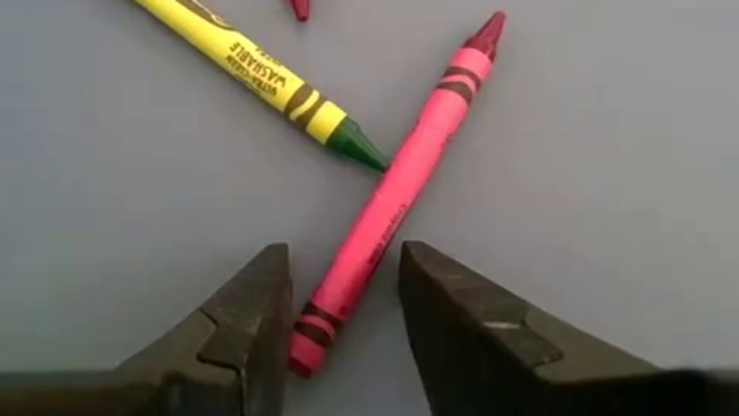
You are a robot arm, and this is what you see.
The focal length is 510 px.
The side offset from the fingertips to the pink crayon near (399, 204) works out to 1.1 centimeters to the right.
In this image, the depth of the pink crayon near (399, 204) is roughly 10.6 centimeters.
